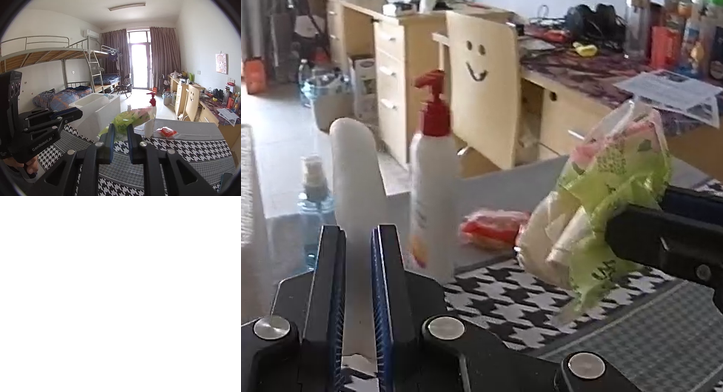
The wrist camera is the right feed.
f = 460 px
> How far is the small spray bottle seen at 312,189 from where the picture was taken?
[A] 76.3 cm
[B] 37.2 cm
[C] 156.4 cm
[D] 18.1 cm
[B] 37.2 cm
> ok so the white soft roll seen at 356,175 and the white pump bottle seen at 433,189, which one is further away from the camera in this shot
[A] the white pump bottle
[B] the white soft roll
[A] the white pump bottle
> I'd like to know the distance between the small spray bottle seen at 312,189 and pixel 591,111.
[A] 73.0 cm
[B] 42.7 cm
[A] 73.0 cm
> Is the distance from the camera to pixel 654,72 smaller than the distance from the camera to pixel 591,111?
[A] No
[B] Yes
[A] No
> camera to pixel 716,297 distance pls
[A] 5.9 cm
[B] 26.2 cm
[C] 12.4 cm
[C] 12.4 cm
